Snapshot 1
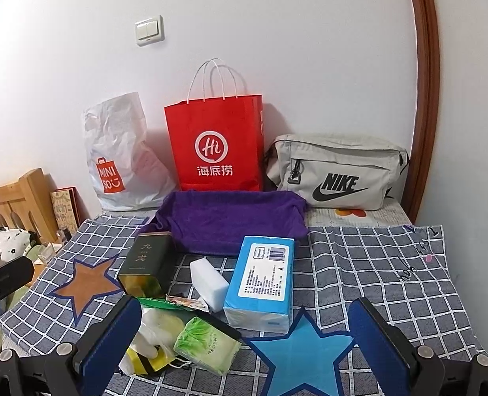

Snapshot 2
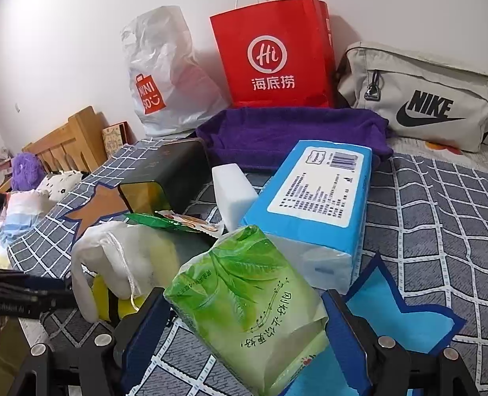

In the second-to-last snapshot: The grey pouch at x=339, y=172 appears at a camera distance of 563 millimetres.
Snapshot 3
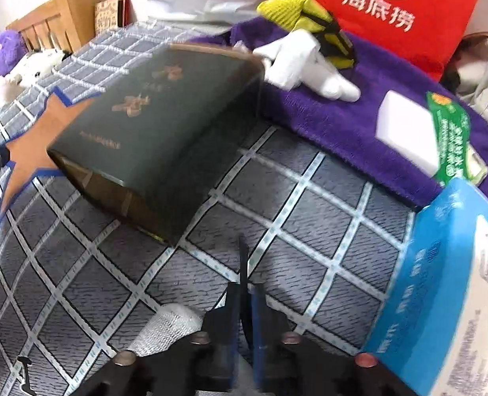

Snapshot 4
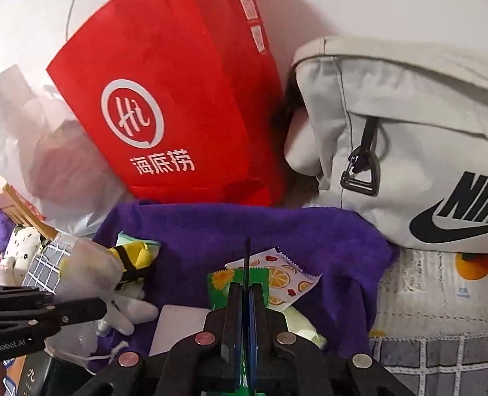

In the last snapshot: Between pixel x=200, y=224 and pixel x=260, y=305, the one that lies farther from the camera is pixel x=200, y=224.
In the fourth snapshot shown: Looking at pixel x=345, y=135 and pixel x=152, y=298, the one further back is pixel x=152, y=298.
